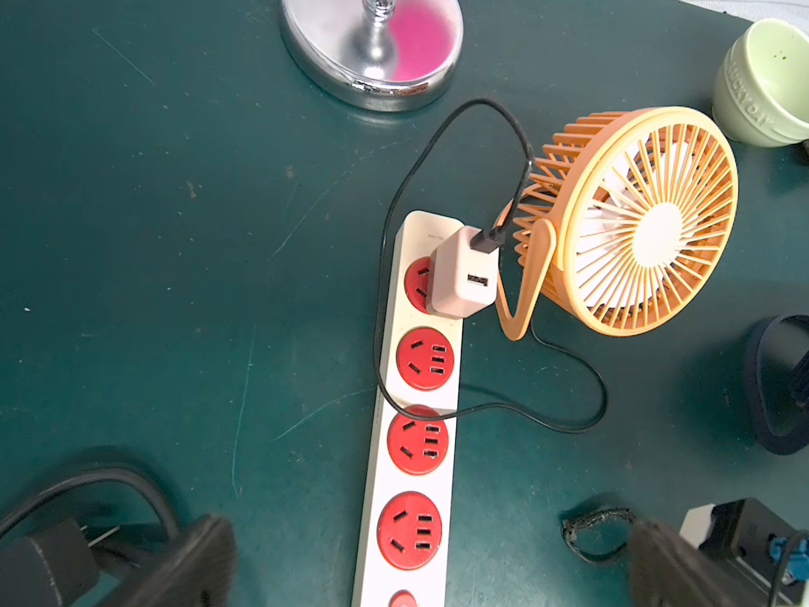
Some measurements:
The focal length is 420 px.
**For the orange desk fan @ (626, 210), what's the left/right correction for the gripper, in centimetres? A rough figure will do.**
right by 11

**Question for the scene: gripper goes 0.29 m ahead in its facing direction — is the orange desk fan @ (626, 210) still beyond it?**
No

